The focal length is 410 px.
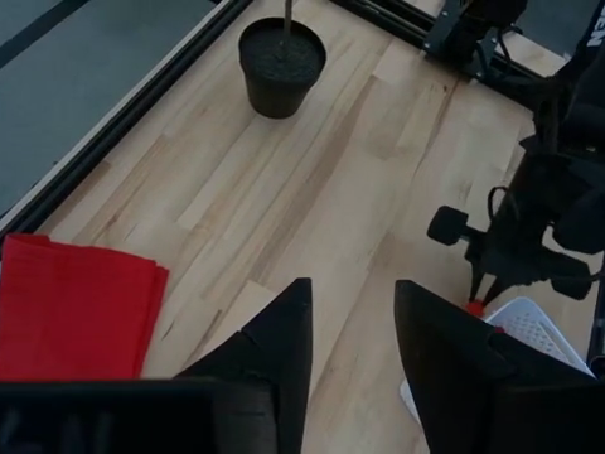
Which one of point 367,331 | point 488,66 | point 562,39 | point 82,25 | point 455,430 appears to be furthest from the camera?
point 562,39

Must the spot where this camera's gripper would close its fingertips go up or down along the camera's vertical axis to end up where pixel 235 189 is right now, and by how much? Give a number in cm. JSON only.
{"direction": "up", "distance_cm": 7.1}

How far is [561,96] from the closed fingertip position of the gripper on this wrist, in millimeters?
395

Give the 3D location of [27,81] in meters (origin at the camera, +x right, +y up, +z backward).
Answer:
(-1.014, 0.537, -1.531)

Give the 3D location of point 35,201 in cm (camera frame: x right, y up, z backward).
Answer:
(-32.1, 3.1, -50.0)

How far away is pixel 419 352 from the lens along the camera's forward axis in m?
0.086

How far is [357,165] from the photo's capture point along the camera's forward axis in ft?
2.039

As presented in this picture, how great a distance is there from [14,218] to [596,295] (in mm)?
806

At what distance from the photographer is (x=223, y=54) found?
662mm

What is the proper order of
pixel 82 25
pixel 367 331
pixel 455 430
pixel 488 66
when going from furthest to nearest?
pixel 82 25 → pixel 488 66 → pixel 367 331 → pixel 455 430

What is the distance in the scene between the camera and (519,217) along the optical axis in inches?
16.96

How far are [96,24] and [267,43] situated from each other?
1488mm

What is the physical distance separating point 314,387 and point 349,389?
44mm

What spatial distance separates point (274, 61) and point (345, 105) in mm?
154

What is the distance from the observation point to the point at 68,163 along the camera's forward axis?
526 mm

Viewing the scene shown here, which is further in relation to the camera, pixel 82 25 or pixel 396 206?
pixel 82 25

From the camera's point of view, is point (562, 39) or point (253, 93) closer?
point (253, 93)

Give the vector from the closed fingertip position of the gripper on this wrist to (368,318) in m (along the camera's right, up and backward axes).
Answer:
(0.073, -0.099, -0.420)

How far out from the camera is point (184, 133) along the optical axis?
590 millimetres

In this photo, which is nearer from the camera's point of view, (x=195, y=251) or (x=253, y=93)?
(x=195, y=251)

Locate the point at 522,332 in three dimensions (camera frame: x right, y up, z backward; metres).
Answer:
(0.287, -0.137, -0.518)

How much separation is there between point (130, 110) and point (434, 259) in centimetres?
47.7

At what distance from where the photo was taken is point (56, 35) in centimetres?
163.4

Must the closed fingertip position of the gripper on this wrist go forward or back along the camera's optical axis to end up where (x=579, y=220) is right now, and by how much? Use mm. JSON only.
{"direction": "forward", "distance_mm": 250}

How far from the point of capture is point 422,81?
72.0 cm

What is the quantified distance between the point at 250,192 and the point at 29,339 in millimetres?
305

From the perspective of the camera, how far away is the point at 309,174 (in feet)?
1.970
